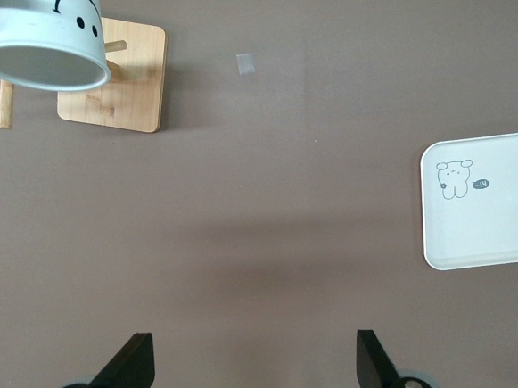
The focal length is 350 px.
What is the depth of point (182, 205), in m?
0.580
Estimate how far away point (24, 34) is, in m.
0.255
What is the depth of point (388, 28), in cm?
52.9
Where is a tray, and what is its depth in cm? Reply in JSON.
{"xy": [491, 189], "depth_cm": 57.2}
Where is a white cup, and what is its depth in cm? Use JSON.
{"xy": [47, 40], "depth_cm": 26.0}
